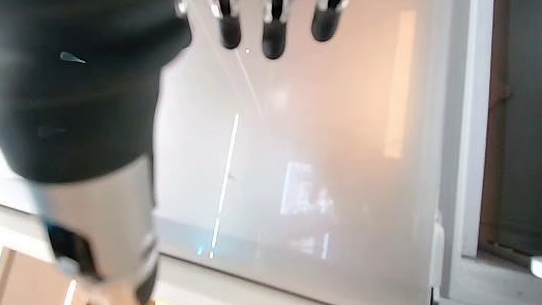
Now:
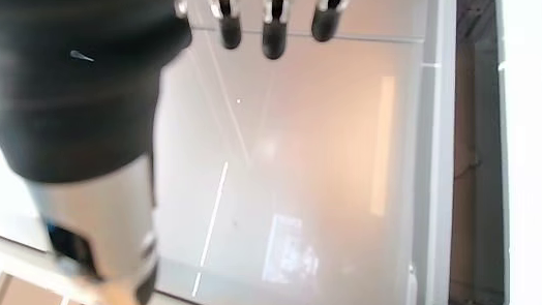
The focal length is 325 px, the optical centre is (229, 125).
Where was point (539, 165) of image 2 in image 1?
out of view
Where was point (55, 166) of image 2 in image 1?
on the gripper
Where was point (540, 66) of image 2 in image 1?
out of view
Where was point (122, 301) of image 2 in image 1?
on the gripper
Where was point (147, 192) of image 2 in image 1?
on the gripper
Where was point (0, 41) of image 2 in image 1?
on the gripper
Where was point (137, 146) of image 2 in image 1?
on the gripper
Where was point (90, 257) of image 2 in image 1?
on the gripper
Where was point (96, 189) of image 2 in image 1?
on the gripper
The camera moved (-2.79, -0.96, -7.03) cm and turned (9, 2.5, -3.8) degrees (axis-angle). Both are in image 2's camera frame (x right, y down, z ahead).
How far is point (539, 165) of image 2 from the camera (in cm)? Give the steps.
Match in image 1: out of view, so can't triangulate
Depth by eye ≈ 42.6 cm
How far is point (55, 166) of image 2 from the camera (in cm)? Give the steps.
Match in image 1: it moves with the camera, so can't triangulate
Depth by eye ≈ 6.3 cm
